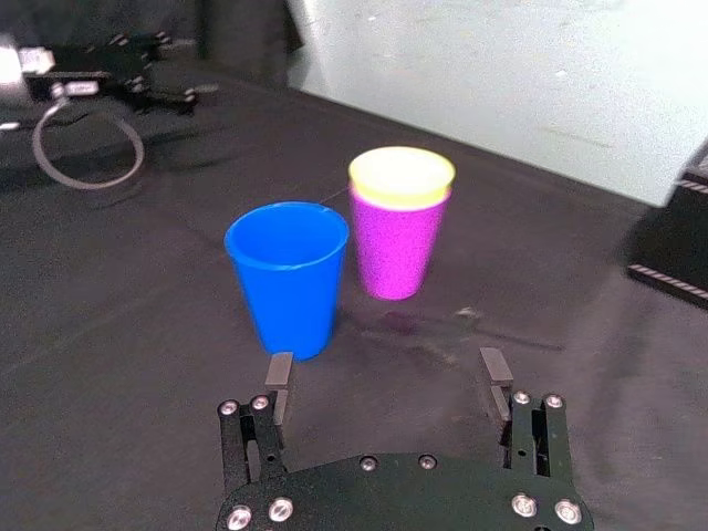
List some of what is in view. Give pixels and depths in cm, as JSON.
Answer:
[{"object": "blue cup", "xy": [290, 272], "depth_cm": 21.3}, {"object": "purple cup", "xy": [396, 249], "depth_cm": 27.9}]

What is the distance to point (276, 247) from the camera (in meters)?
0.272

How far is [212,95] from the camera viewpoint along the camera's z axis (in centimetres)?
40.5

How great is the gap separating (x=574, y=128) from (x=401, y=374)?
620mm

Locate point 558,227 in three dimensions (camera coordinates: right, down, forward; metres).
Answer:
(0.186, -0.042, 0.404)

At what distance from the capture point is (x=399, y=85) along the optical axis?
0.897 m

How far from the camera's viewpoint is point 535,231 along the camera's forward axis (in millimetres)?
396

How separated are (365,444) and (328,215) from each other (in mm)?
128

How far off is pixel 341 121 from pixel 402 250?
0.380 metres

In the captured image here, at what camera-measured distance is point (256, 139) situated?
543 mm

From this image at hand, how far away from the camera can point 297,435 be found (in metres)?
0.232

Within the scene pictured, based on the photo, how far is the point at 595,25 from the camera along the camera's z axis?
0.622 meters

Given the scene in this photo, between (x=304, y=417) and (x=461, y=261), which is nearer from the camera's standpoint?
(x=304, y=417)

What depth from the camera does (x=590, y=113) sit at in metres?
0.676

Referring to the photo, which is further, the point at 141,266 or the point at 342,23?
the point at 342,23

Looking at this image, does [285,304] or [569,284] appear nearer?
[285,304]

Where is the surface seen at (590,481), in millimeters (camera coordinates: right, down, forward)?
(116, 105, 216)

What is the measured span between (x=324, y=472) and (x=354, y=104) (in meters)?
0.990
